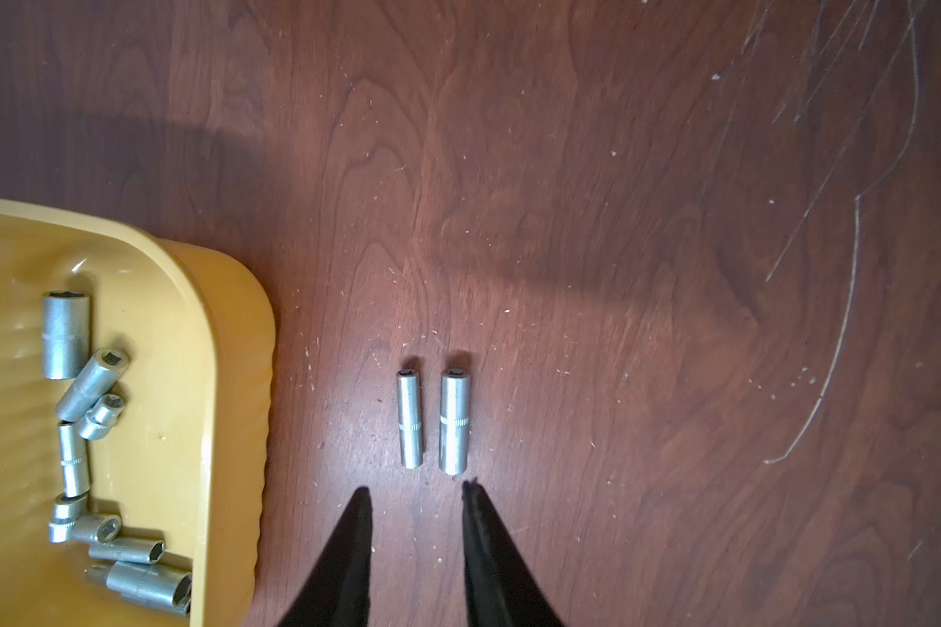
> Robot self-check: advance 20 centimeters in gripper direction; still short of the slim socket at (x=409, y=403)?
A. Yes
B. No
B
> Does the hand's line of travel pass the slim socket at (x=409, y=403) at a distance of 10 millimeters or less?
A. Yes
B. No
B
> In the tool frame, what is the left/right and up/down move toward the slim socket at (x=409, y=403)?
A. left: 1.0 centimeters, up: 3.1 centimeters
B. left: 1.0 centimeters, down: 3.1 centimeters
B
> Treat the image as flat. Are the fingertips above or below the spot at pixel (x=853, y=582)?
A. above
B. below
A
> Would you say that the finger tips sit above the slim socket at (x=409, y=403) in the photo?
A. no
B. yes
A
